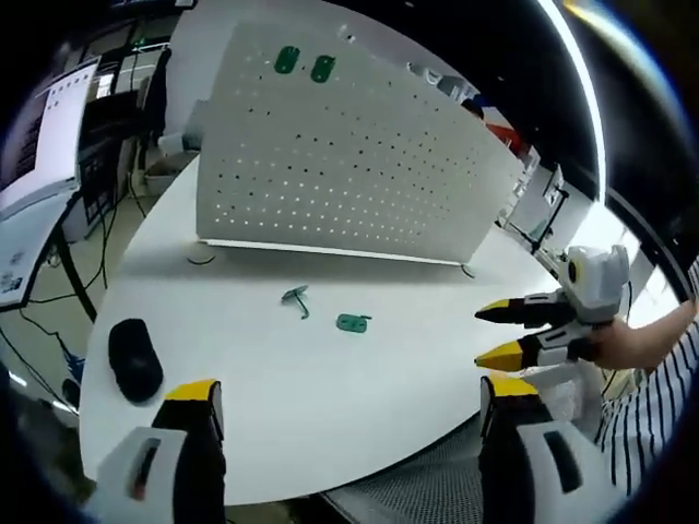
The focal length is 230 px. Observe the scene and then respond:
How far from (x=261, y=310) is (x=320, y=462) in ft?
0.673

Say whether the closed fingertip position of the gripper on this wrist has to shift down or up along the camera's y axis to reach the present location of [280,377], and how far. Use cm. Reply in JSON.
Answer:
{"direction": "down", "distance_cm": 6.6}

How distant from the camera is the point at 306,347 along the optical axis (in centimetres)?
27.7

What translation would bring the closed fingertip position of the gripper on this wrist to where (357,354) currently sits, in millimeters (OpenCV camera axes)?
(12, 58, 170)

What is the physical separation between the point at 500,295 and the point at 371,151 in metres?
0.584

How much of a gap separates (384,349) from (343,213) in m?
0.243

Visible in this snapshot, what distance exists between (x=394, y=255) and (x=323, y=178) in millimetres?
265

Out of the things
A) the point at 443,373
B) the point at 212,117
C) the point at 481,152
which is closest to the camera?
the point at 212,117

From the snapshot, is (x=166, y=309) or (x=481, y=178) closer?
(x=166, y=309)

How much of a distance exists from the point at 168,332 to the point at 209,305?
0.071m

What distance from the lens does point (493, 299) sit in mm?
568

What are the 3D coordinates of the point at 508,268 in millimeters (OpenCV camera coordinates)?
(725, -24, 878)

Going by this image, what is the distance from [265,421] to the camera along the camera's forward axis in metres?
0.186

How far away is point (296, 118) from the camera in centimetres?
26.7

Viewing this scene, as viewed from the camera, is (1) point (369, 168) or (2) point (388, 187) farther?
(2) point (388, 187)

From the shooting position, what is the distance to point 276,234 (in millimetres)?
389

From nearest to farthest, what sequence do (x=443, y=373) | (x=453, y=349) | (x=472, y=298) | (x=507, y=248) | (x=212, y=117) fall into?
(x=212, y=117) → (x=443, y=373) → (x=453, y=349) → (x=472, y=298) → (x=507, y=248)

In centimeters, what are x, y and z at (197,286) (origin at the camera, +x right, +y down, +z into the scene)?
(-21.9, 1.9, 27.7)

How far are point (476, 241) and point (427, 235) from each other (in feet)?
0.704

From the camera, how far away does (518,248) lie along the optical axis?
142.1 cm

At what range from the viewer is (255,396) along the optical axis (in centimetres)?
20.3

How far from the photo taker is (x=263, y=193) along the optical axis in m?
0.331

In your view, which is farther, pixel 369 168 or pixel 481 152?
pixel 481 152

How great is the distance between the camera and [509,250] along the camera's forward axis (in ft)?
3.846

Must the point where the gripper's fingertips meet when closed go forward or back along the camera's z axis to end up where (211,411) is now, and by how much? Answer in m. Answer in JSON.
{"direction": "back", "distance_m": 0.057}

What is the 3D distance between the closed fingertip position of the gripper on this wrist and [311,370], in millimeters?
151

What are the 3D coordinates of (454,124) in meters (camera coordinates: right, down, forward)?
(0.198, -0.281, 0.338)
